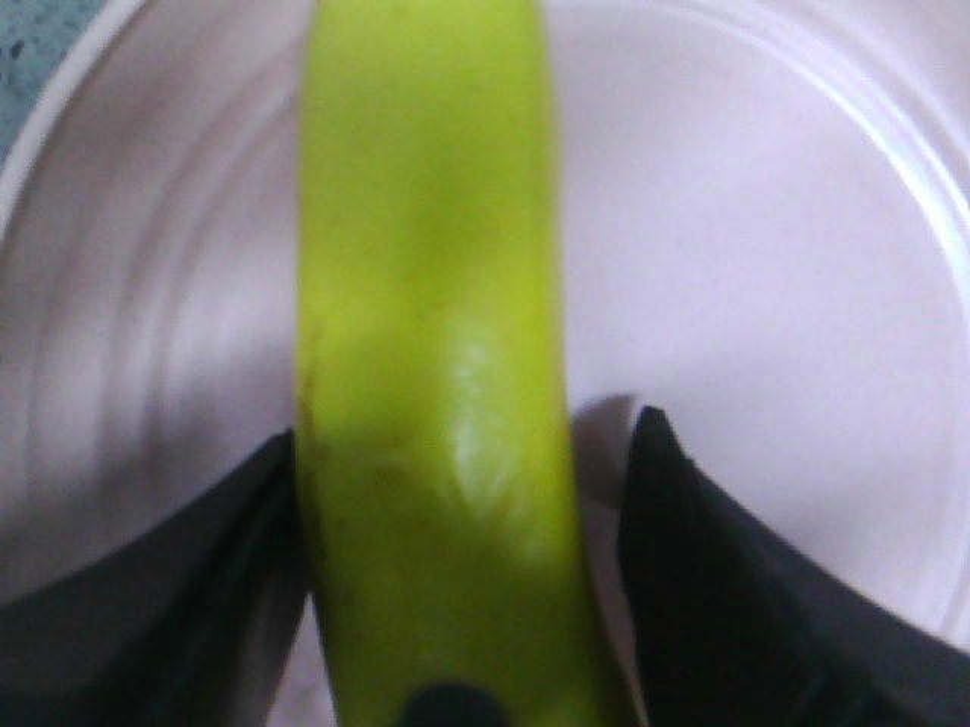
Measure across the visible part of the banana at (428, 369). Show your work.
Physical size ≈ 3.8 cm
Opposite edges: (297, 387), (561, 352)
Apparent size = √((561 − 297)² + (387 − 352)²) = 266 px
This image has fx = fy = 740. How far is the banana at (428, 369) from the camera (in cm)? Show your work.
Distance = focal length × physical size / apparent size = 740 × 3.8 / 266 = 10.6 cm
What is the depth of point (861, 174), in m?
0.137
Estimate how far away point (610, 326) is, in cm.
13.2
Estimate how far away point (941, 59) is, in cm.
13.1
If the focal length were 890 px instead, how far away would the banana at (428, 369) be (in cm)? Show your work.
Distance = focal length × physical size / apparent size = 890 × 3.8 / 266 = 12.7 cm
